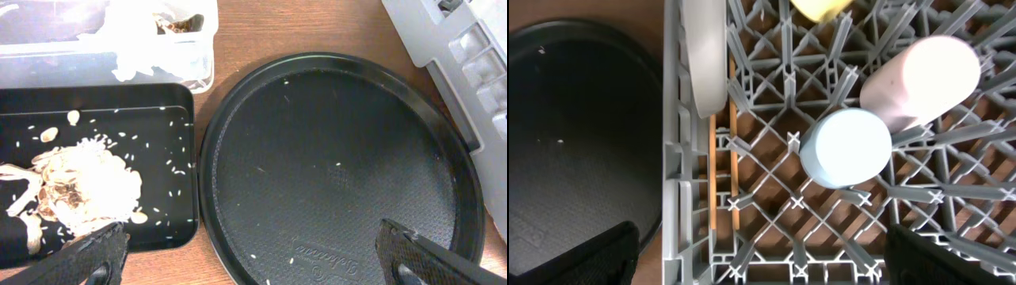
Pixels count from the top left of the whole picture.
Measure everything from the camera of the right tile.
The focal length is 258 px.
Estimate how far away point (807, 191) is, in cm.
29.8
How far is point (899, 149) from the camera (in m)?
0.275
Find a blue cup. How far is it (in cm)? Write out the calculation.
Location: (846, 148)
Endpoints: (828, 115), (862, 182)
Apparent size = √((862 − 828)² + (182 − 115)²) = 75 px
True size ≈ 5.7 cm
Distance = focal length × true size / apparent size = 258 × 5.7 / 75 = 19.6 cm
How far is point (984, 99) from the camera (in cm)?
28.1
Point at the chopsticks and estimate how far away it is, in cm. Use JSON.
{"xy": [734, 174], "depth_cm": 29.4}
